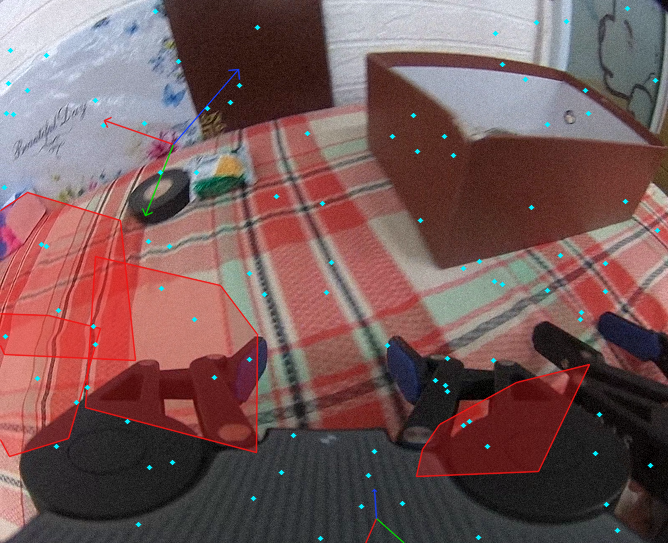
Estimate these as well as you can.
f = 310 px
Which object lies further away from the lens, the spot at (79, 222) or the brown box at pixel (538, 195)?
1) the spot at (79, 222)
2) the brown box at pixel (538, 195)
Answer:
1
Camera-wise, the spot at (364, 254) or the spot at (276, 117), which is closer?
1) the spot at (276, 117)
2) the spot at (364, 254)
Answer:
2
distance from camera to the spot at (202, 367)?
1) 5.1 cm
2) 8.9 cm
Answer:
2
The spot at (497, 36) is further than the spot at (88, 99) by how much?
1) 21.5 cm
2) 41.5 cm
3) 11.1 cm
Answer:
3
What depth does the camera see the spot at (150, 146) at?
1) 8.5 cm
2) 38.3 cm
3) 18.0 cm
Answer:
2
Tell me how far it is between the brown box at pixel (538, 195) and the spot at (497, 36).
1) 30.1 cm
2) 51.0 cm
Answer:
2
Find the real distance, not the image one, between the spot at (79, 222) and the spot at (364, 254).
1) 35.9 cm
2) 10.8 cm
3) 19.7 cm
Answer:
1
